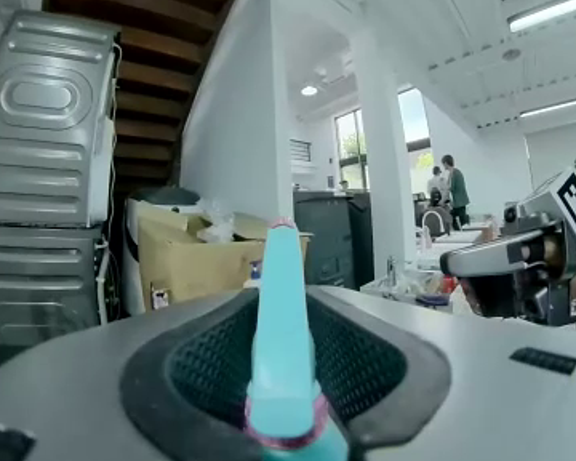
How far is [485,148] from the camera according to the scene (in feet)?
15.22

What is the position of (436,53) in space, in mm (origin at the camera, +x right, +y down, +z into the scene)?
(1831, -1993, 2141)

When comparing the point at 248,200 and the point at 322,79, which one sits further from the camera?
the point at 322,79

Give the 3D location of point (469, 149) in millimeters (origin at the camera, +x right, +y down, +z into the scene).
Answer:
(4437, -1733, 4898)

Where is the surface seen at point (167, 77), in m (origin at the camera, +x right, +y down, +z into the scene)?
(-0.977, -1.192, 1.536)

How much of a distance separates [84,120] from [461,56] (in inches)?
146.16

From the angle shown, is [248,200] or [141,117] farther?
[141,117]

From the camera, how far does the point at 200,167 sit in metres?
2.01

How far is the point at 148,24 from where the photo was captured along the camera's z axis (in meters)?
1.14

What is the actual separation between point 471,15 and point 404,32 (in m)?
0.72

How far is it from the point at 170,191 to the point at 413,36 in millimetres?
2788

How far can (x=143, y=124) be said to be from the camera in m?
1.87

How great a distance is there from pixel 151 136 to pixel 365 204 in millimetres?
2027

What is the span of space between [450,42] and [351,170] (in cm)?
288.5

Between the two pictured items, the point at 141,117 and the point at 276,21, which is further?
the point at 141,117

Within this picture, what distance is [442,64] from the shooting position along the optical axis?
2365 mm

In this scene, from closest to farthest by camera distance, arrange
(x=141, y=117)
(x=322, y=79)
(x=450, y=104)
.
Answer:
(x=141, y=117) → (x=322, y=79) → (x=450, y=104)

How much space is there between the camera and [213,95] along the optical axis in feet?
5.78

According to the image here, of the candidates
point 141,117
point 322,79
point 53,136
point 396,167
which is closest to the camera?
point 53,136

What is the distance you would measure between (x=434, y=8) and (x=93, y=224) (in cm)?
295.8

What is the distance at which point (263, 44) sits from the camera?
117.7 cm

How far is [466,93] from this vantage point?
308.0 cm

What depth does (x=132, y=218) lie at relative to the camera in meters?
1.39
